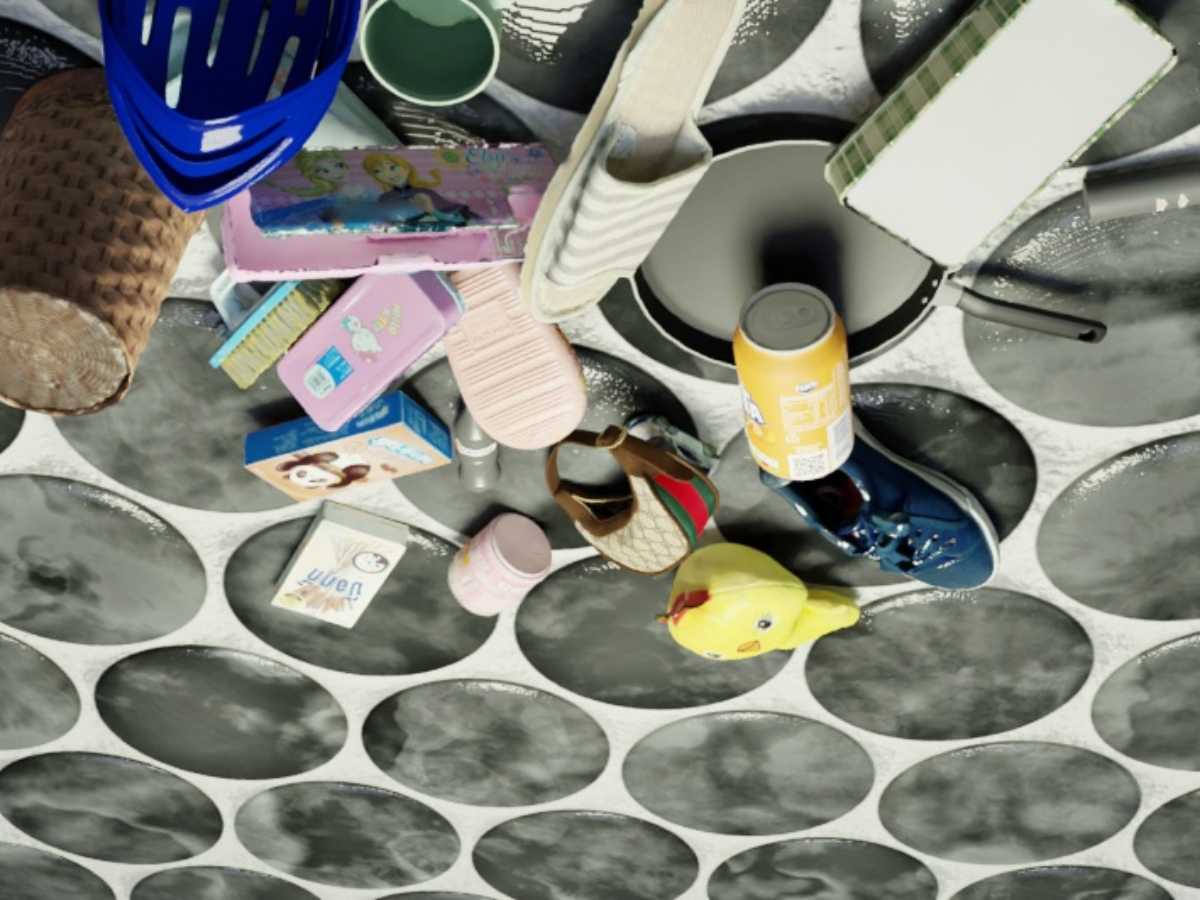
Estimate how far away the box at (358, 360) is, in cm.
116.5
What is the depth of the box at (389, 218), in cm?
101.2
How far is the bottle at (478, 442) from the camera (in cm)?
128.4
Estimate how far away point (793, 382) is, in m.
1.092
